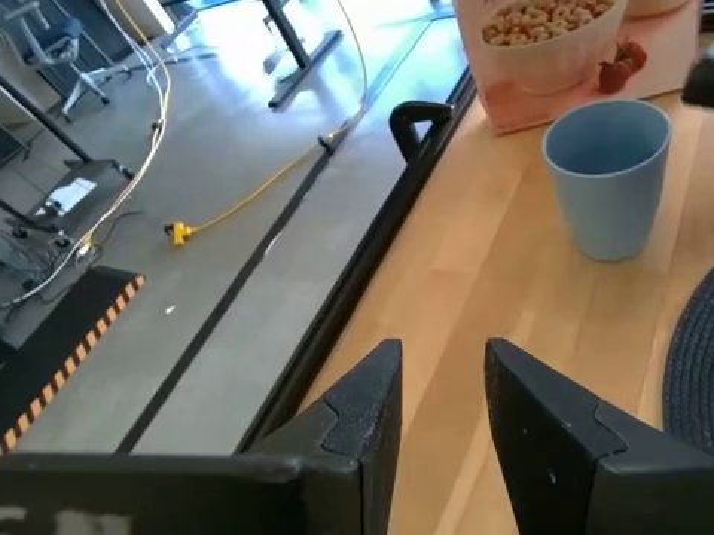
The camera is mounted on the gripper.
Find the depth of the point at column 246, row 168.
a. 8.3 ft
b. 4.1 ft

a. 8.3 ft

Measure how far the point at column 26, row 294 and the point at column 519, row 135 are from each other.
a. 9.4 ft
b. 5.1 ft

a. 9.4 ft

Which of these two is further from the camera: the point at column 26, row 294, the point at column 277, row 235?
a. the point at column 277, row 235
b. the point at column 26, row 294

b. the point at column 26, row 294

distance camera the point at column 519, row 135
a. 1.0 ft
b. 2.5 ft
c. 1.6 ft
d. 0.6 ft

c. 1.6 ft

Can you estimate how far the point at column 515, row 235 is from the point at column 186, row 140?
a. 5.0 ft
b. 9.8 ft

b. 9.8 ft

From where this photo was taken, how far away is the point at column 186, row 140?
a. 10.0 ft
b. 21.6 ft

a. 10.0 ft

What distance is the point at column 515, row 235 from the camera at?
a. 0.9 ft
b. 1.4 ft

b. 1.4 ft

